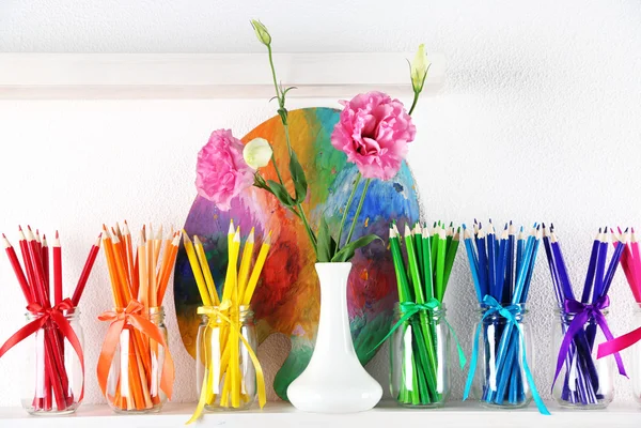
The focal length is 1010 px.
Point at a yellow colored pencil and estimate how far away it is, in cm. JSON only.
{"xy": [234, 315], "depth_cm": 98.4}
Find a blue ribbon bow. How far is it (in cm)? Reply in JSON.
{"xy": [515, 323], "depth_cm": 97.2}
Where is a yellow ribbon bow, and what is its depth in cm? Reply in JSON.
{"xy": [252, 355], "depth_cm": 97.0}
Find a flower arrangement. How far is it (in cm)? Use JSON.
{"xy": [354, 136], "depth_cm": 92.6}
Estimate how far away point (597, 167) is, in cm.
107.0
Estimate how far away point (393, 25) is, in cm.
108.5
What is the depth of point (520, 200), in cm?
106.8
